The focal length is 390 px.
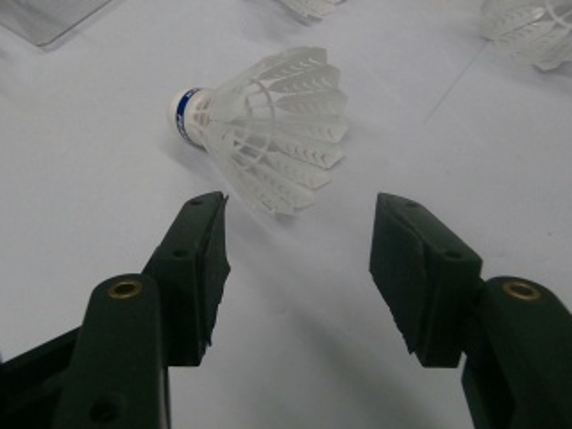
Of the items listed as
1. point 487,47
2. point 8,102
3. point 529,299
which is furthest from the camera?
point 8,102

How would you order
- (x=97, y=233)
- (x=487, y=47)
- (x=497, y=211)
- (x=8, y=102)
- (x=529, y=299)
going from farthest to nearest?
(x=8, y=102) → (x=487, y=47) → (x=97, y=233) → (x=497, y=211) → (x=529, y=299)

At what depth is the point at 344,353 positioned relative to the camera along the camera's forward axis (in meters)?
0.13

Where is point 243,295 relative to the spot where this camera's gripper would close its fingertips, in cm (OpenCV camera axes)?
(-2.0, 2.4, 3.3)

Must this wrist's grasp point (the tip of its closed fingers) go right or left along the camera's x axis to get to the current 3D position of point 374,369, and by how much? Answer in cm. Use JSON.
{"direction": "right", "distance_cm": 2.5}

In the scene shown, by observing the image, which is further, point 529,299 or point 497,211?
point 497,211

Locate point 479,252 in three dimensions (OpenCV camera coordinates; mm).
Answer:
(70, 14, 143)

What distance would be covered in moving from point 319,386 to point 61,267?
0.12 m

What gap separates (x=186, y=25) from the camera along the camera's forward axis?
24.8 cm

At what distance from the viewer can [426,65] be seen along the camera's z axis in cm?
19.7

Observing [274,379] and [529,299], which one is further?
[274,379]

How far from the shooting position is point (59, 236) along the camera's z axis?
0.17m

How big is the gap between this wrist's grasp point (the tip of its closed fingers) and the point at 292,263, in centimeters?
4.0

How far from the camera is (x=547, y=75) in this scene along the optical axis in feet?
0.60

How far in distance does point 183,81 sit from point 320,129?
98mm

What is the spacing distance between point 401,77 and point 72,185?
0.565ft

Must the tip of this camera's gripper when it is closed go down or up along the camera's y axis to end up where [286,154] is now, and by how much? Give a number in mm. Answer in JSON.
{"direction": "up", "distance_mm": 32}

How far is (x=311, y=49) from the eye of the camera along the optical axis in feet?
0.46

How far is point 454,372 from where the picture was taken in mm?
124

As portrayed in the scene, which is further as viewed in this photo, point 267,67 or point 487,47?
point 487,47

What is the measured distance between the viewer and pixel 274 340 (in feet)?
0.45

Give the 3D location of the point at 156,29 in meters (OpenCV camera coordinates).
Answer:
(-0.085, -0.122, 0.251)

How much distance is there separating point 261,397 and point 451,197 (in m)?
0.10

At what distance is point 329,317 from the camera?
138 mm

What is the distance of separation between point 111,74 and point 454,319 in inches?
9.27

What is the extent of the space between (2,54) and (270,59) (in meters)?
0.25

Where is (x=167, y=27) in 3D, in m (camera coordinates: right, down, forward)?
(-0.078, -0.122, 0.250)
